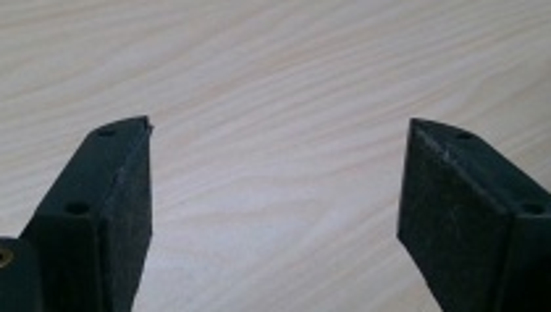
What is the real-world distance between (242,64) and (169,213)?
10.5cm

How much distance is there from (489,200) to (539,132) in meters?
0.265

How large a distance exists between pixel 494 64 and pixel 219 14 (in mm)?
170

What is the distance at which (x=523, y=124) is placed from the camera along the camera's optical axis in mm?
325

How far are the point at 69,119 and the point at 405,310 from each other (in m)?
0.171

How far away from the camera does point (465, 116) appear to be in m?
0.319

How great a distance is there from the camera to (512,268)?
0.082 metres

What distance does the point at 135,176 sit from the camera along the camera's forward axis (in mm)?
96

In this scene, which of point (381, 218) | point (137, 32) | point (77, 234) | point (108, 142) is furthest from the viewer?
point (137, 32)

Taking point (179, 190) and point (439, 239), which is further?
point (179, 190)

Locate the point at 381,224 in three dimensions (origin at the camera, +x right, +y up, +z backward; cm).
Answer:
(4.7, -3.1, -26.0)

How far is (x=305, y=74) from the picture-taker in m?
0.314

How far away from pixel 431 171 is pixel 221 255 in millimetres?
144

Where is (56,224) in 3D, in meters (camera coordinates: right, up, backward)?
(-0.030, -0.009, -0.076)

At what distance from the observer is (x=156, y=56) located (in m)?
0.298

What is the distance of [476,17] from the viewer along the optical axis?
0.384 meters

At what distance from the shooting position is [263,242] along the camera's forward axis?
24.1 centimetres

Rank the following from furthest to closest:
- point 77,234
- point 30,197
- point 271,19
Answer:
1. point 271,19
2. point 30,197
3. point 77,234

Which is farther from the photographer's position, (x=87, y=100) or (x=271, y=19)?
(x=271, y=19)

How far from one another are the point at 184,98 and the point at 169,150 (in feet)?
0.115

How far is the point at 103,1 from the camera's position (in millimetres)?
318

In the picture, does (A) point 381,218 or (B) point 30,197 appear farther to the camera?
(A) point 381,218

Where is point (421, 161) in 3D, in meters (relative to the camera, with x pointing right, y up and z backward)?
(0.027, -0.001, -0.110)
